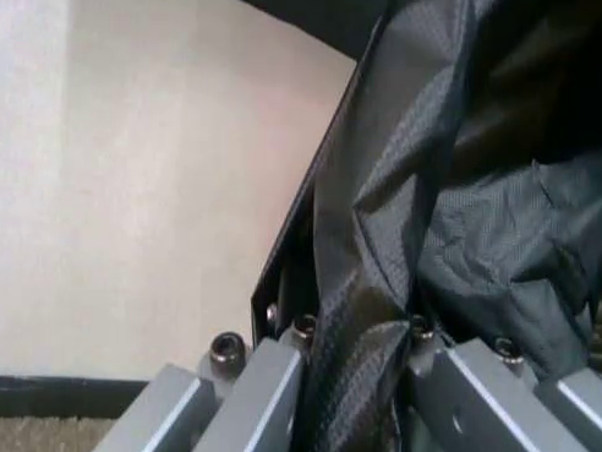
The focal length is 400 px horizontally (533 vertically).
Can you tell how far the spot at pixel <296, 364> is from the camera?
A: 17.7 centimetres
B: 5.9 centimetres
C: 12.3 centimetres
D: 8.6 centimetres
D
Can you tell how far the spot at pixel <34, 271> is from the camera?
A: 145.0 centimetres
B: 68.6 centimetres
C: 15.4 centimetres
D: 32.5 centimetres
D
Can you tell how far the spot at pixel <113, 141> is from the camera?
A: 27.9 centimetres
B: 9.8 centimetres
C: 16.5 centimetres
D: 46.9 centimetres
A
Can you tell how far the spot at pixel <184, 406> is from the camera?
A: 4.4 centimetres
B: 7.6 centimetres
B
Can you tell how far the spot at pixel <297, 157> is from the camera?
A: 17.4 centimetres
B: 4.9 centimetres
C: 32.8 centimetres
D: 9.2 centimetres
C
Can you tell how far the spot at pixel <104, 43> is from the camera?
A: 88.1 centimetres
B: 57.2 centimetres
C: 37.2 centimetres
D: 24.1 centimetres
D
